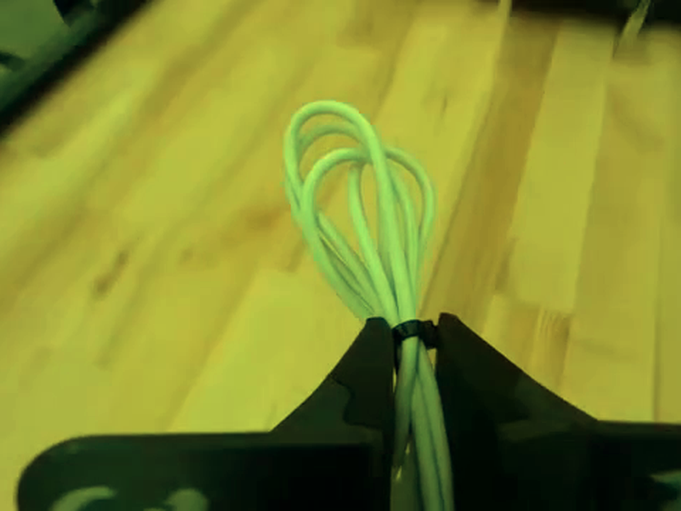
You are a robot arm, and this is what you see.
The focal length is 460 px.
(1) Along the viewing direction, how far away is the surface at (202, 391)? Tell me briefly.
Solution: Roughly 0.24 m.
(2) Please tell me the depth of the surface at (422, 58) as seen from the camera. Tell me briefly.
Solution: 0.38 m, roughly.
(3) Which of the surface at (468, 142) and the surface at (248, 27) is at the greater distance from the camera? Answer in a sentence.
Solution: The more distant is the surface at (248, 27).
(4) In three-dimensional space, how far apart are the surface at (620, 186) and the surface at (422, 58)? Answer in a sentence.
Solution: I'd say 0.18 m.
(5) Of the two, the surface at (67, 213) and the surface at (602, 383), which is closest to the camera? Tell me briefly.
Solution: Should be the surface at (602, 383).
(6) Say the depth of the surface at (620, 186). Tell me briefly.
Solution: 0.29 m, roughly.
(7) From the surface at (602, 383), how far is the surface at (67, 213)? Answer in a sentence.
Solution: The distance is about 0.34 m.
